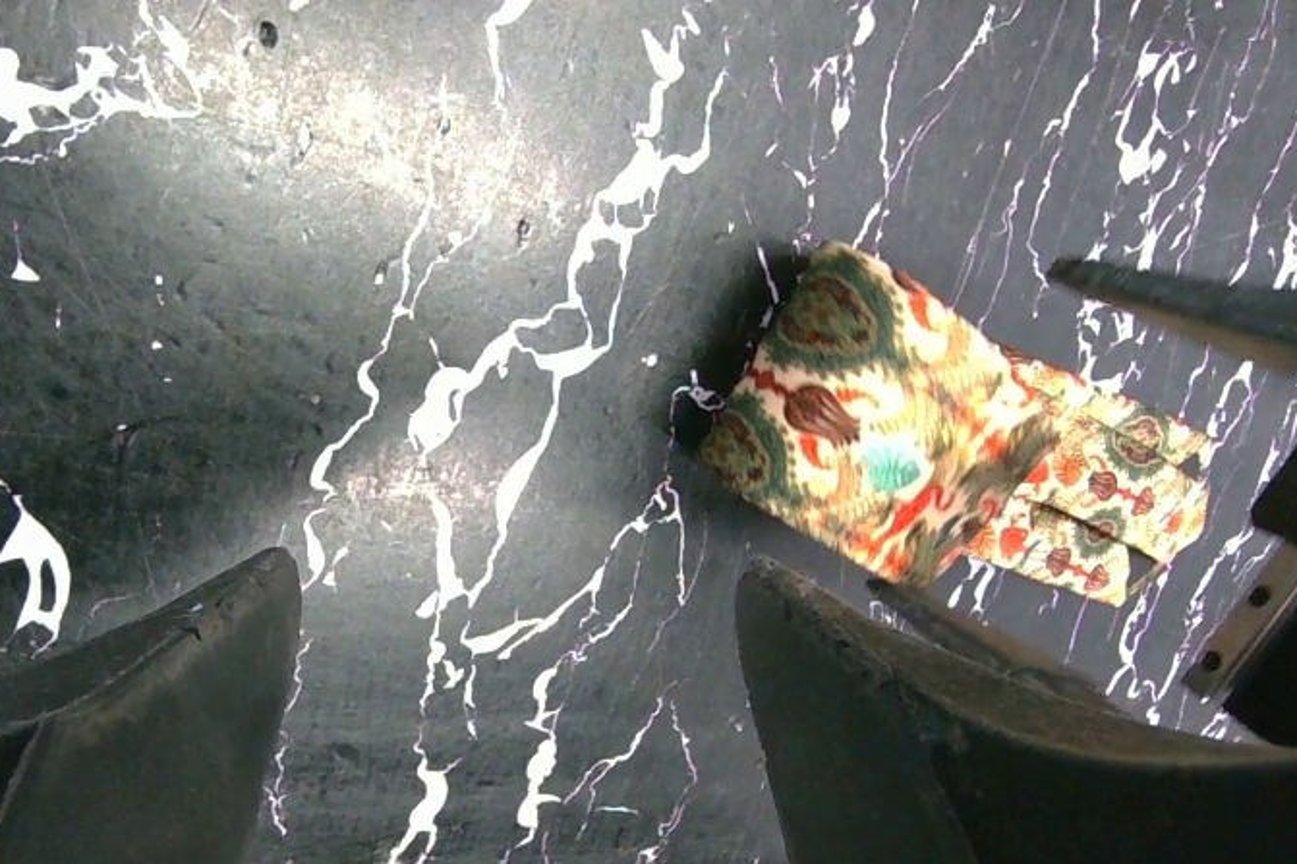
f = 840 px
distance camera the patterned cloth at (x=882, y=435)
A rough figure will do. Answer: I'd estimate 19 cm.
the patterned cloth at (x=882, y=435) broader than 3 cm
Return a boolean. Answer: true
